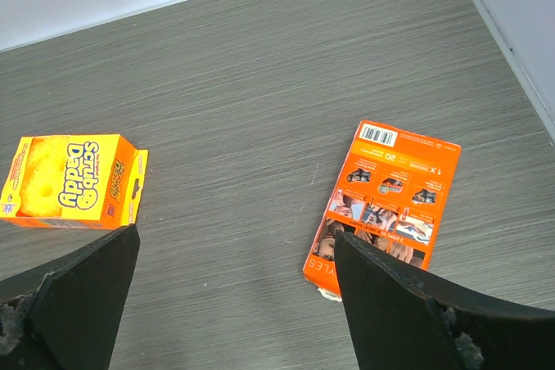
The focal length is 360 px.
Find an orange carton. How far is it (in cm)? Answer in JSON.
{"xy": [387, 200], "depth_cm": 33.9}
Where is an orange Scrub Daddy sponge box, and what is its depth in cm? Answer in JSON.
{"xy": [74, 184], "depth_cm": 39.0}
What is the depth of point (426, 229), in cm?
32.4
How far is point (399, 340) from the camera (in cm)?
8.9
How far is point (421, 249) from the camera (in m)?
0.319
